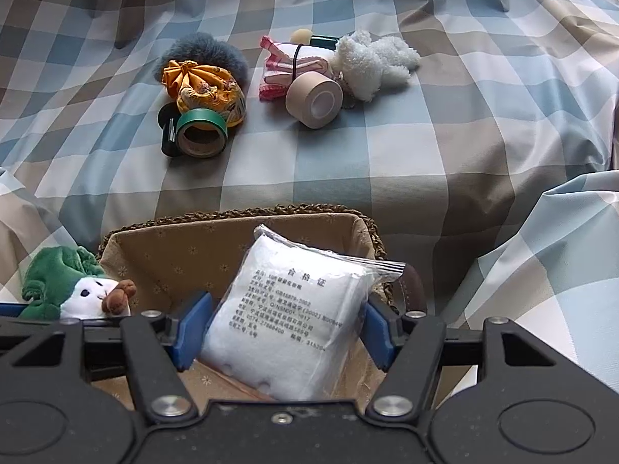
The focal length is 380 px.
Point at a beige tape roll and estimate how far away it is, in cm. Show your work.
Position in the image: (314, 96)
Opposite edges: (300, 121), (328, 78)
Apparent size = sqrt((328 - 300)**2 + (121 - 78)**2) = 51 px
Actual size ~ 4.6 cm
Distance = focal length * actual size / apparent size = 380 * 4.6 / 51 = 34.3 cm
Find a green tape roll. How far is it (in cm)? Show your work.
Position in the image: (202, 135)
Opposite edges: (175, 133), (227, 133)
Apparent size = 227 - 175 = 52 px
Actual size ~ 4.6 cm
Distance = focal length * actual size / apparent size = 380 * 4.6 / 52 = 33.6 cm
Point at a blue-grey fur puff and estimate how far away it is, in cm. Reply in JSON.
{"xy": [199, 46], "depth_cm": 36.9}
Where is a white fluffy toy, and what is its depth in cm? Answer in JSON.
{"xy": [371, 66], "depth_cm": 33.7}
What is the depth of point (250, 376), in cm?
11.9
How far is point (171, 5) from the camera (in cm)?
60.1
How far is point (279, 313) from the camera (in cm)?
12.8
